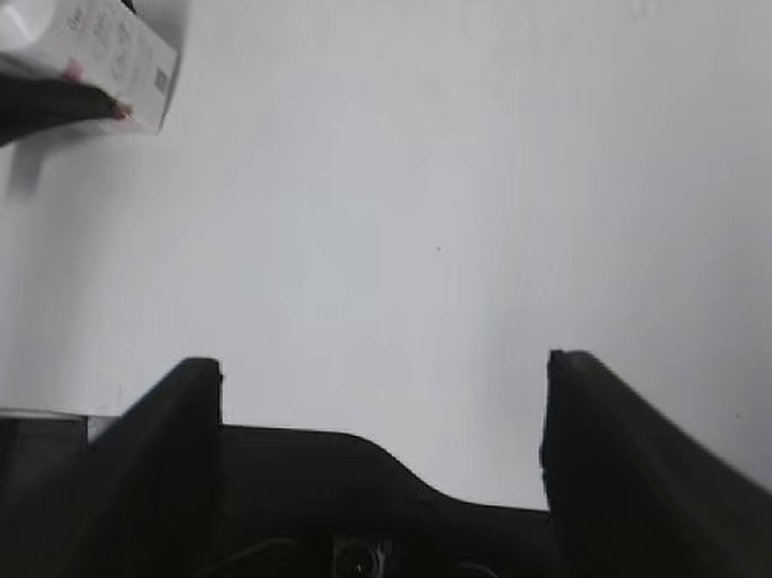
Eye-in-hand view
In the wrist camera view, aligning the jaws with the bottle at (32,14) takes a move of 14.9 cm left and 3.4 cm up.
Looking down the gripper's axis, the fingertips are behind the bottle at (32,14) by 24.8 cm.
